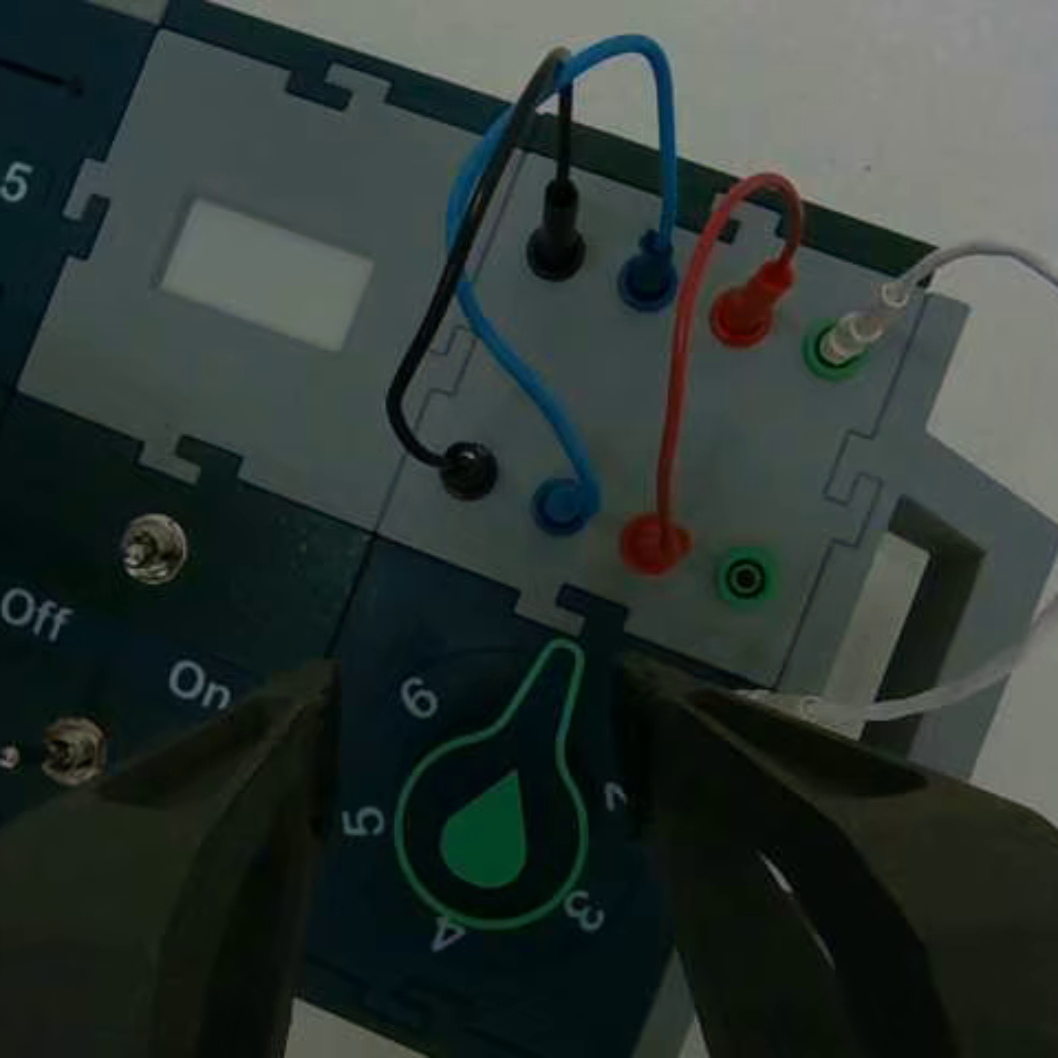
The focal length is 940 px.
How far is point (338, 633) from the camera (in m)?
0.23
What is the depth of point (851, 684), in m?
0.24
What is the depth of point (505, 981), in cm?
21.5
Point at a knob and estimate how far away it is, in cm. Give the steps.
Location: (499, 816)
Edges: (401, 788), (575, 783)
Span in pixels = √((575 - 401)² + (788 - 783)²) = 174 px
Actual span ≈ 3.7 cm
Distance from the camera = focal length · actual span / span in pixels = 940 · 3.7 / 174 = 20.0 cm
